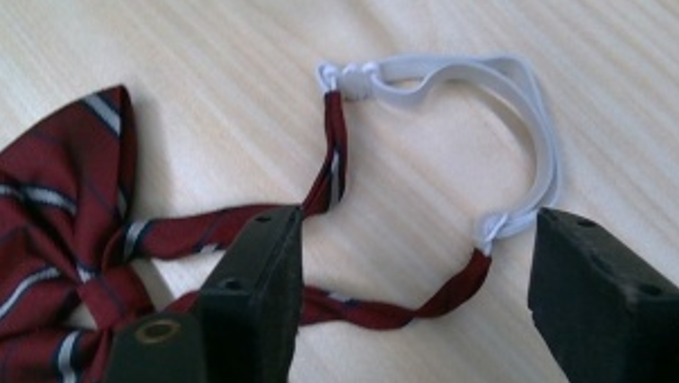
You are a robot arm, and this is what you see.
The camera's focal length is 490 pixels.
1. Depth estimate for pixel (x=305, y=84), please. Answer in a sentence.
From the look of it, pixel (x=305, y=84) is 166 millimetres from the camera.
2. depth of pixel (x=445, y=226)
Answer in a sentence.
Pixel (x=445, y=226) has a depth from the camera of 154 millimetres.
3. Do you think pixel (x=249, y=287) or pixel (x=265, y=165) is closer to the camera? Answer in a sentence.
Of pixel (x=265, y=165) and pixel (x=249, y=287), the one nearer the lens is pixel (x=249, y=287).
